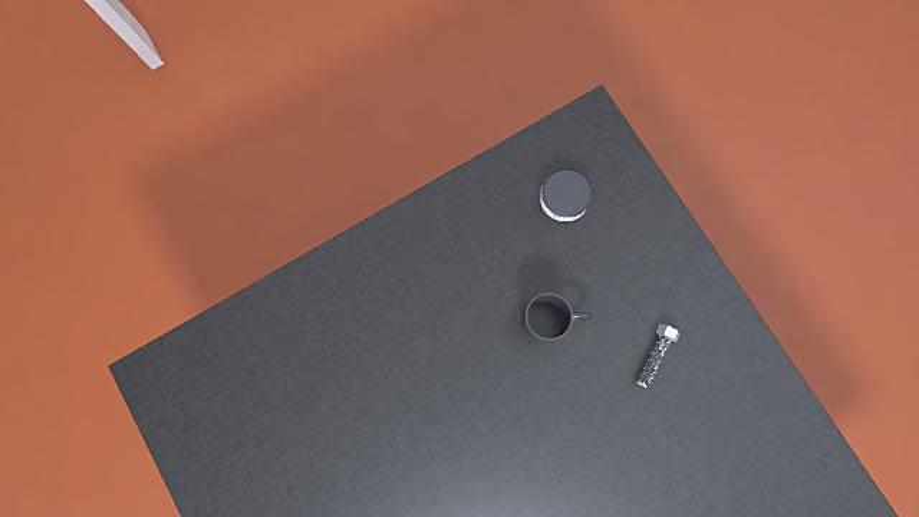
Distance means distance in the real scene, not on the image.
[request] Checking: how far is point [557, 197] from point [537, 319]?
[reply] approx. 206 millimeters
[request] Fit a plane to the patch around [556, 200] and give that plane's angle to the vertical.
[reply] approx. 89°
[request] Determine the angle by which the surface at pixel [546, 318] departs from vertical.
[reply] approx. 90°
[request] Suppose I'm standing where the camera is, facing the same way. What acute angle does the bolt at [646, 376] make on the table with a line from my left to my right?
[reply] approx. 61°
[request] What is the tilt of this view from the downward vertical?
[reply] approx. 11°
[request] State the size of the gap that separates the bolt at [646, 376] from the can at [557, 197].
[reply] approx. 220 millimeters
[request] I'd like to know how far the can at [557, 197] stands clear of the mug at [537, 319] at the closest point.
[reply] approx. 138 millimeters
